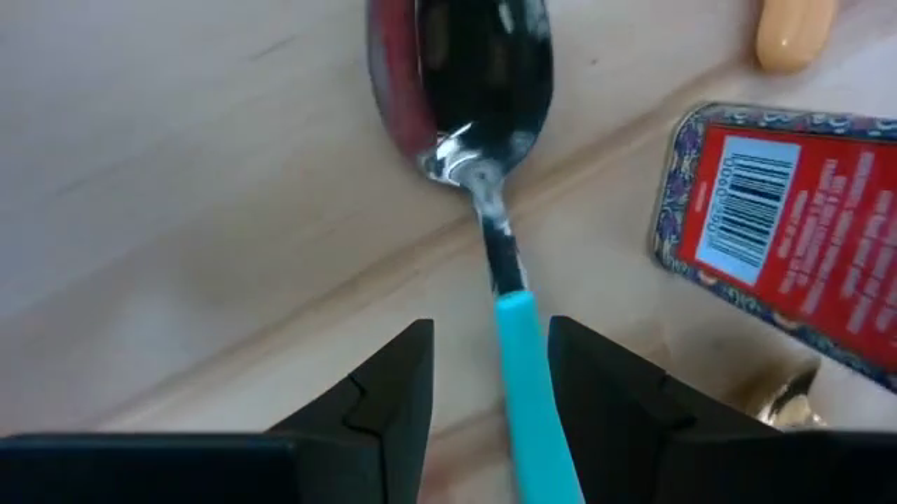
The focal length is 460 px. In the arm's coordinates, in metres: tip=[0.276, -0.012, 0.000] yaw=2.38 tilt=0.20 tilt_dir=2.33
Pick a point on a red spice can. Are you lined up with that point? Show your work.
Red spice can: pixel (785, 238)
Going straight down, the gripper lands at: (492, 331)
Gap right in the image ≈ 0.051 m
Gap up in the image ≈ 0.029 m
Image right, in the arm's axes = (cos(yaw), sin(yaw)) = (cos(2.38), sin(2.38)) = (-0.724, 0.690)
Image up, in the arm's axes = (-sin(yaw), cos(yaw)) = (-0.690, -0.724)
Move = gap right × image right + gap up × image up = 0.051 × (-0.724, 0.690) + 0.029 × (-0.690, -0.724) = (-0.057, 0.014) m
Goal = tip + move = (0.276, -0.012) + (-0.057, 0.014) = (0.219, 0.002) m
Distance to move = √((-0.057)² + 0.014²) = 0.059 m
Lined up (within 0.02 m)? 0.059 ≥ 0.02, so no
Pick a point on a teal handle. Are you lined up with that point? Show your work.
Teal handle: pixel (531, 378)
Going straight down, the gripper lands at: (492, 331)
Gap right in the image ≈ 0.011 m
Gap up in the image ≈ -0.014 m
Image right, in the arm's axes = (cos(yaw), sin(yaw)) = (cos(2.38), sin(2.38)) = (-0.724, 0.690)
Image up, in the arm's axes = (-sin(yaw), cos(yaw)) = (-0.690, -0.724)
Move = gap right × image right + gap up × image up = 0.011 × (-0.724, 0.690) + (-0.014) × (-0.690, -0.724) = (0.002, 0.018) m
Goal = tip + move = (0.276, -0.012) + (0.002, 0.018) = (0.278, 0.006) m
Distance to move = √(0.002² + 0.018²) = 0.018 m
Lined up (within 0.02 m)? 0.018 < 0.02, so yes
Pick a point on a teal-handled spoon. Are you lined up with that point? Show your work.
Teal-handled spoon: pixel (477, 156)
Going straight down, the gripper lands at: (492, 331)
Gap right in the image ≈ -0.003 m
Gap up in the image ≈ 0.043 m
Image right, in the arm's axes = (cos(yaw), sin(yaw)) = (cos(2.38), sin(2.38)) = (-0.724, 0.690)
Image up, in the arm's axes = (-sin(yaw), cos(yaw)) = (-0.690, -0.724)
Move = gap right × image right + gap up × image up = -0.003 × (-0.724, 0.690) + 0.043 × (-0.690, -0.724) = (-0.027, -0.033) m
Goal = tip + move = (0.276, -0.012) + (-0.027, -0.033) = (0.249, -0.045) m
Distance to move = √((-0.027)² + (-0.033)²) = 0.043 m
Lined up (within 0.02 m)? 0.043 ≥ 0.02, so no
